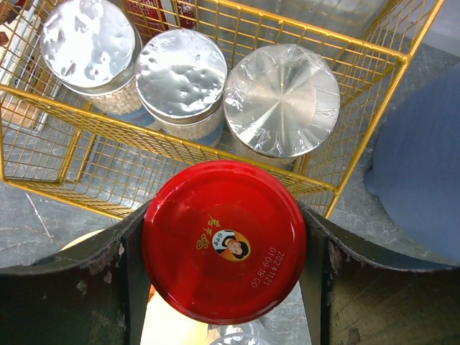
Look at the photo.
**Question:** Is the red-lidded jar at pixel (224, 235) narrow enough for a 4 cm grip? Reply YES or NO.
**Answer:** NO.

**Question:** With the camera as the reference point, is the red-lidded jar at pixel (224, 235) closer or farther than the silver-lidded jar at pixel (181, 66)?
**Answer:** Closer.

**Question:** In the wrist camera image, which vertical direction is the red-lidded jar at pixel (224, 235) from the silver-lidded jar at pixel (181, 66)? Reply with down or up.
**Answer:** Down.

